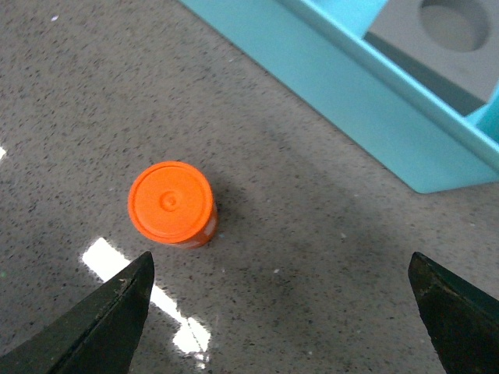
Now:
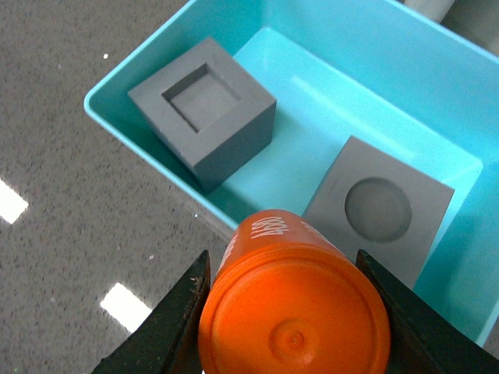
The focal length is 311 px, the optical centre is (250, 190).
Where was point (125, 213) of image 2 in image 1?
[150, 50]
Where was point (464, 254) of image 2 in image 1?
out of view
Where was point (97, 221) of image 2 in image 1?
[117, 55]
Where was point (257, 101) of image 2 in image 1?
out of view
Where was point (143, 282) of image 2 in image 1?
[170, 120]
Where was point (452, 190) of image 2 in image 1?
out of view
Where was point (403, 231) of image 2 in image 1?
[481, 42]
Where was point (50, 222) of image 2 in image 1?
[62, 52]
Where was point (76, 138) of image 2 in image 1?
out of view
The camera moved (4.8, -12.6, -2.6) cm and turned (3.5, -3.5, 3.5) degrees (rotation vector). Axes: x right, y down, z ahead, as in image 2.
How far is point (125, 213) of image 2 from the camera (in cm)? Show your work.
Match in image 1: (150, 50)
Lens distortion: small
Corrected for the turn = (150, 50) rotated by (-3.5, 3.5, -3.5) degrees = (165, 80)
Shift in y = 80 − 213 = -133 px
Pixels from centre = 80 − 190 = -110 px
Depth = (focal length × move down − pixels from centre × move ahead) / shift = (311 × (-12.6) − (-110) × (-2.6)) / (-133) = (-3918.6 − 286) / (-133) = -4204.6 / (-133) = 31.6 cm
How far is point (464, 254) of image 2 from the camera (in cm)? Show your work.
Match in image 1: out of view, so can't triangulate
Depth ≈ 25.5 cm
